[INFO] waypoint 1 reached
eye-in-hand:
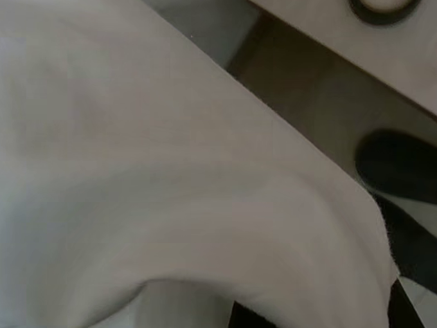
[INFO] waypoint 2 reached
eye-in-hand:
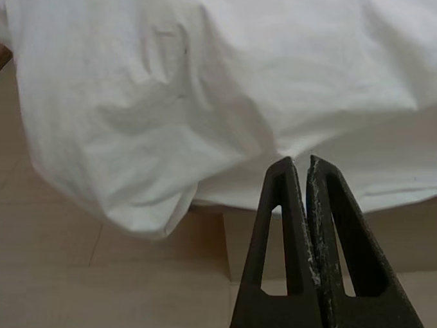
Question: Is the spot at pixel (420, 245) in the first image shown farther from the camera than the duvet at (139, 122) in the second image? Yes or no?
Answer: Yes.

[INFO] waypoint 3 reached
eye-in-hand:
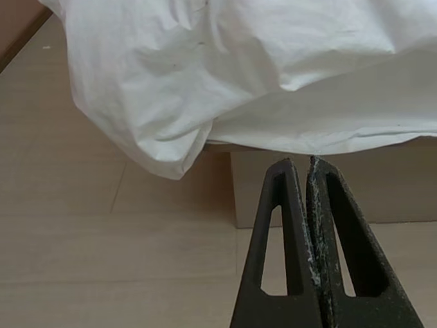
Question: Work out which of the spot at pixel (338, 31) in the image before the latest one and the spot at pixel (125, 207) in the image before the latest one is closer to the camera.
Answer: spot at pixel (338, 31) in the image before the latest one

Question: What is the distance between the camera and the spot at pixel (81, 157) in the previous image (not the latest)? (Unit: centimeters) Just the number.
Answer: 50.3

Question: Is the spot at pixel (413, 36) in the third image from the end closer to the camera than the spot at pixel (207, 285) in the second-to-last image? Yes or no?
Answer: Yes.

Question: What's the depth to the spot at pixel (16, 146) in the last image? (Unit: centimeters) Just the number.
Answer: 129.1

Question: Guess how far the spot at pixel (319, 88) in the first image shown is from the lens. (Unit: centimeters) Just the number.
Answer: 85.7

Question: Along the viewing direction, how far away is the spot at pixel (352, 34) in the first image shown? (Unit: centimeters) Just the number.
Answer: 35.0

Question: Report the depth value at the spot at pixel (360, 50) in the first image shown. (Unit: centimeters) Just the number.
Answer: 34.8

